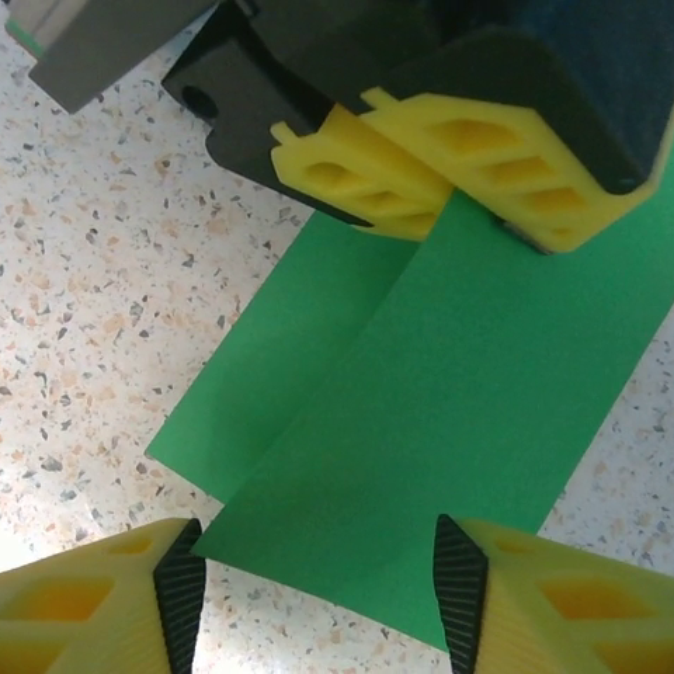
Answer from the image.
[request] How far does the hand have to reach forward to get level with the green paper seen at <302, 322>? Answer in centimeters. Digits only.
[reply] 6.1
